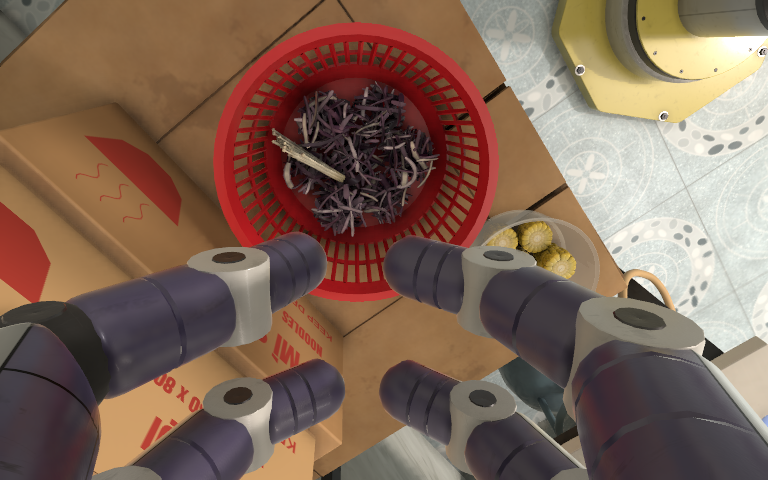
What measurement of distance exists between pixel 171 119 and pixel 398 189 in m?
0.28

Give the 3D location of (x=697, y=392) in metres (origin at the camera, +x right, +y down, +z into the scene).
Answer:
(0.057, 0.028, 0.083)

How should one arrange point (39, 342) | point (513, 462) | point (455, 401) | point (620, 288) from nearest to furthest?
point (39, 342), point (513, 462), point (455, 401), point (620, 288)

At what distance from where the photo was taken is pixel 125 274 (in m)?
0.39

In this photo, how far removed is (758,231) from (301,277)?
5.706ft

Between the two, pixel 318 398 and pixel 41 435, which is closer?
pixel 41 435

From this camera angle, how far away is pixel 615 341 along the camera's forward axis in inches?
4.08

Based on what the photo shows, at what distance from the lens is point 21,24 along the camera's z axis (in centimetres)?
105.4

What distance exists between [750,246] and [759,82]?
1.685 ft

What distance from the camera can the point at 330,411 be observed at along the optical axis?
19.2cm

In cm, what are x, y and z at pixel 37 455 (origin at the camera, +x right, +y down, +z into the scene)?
(-5.3, 3.3, 6.9)

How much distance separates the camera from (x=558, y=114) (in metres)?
1.23

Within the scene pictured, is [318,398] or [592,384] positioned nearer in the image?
[592,384]

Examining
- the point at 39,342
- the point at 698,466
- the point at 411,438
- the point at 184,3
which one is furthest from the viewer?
the point at 411,438

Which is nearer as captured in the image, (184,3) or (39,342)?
(39,342)

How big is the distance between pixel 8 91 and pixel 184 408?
1.411 ft

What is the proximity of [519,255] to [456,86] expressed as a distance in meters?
0.33

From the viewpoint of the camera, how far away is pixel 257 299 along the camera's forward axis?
0.15 m

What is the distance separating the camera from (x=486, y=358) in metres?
0.71

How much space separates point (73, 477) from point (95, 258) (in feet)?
1.15

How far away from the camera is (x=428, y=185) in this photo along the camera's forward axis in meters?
0.58

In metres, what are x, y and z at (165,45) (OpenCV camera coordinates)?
(-0.243, -0.216, 0.505)

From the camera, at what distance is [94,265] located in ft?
1.20
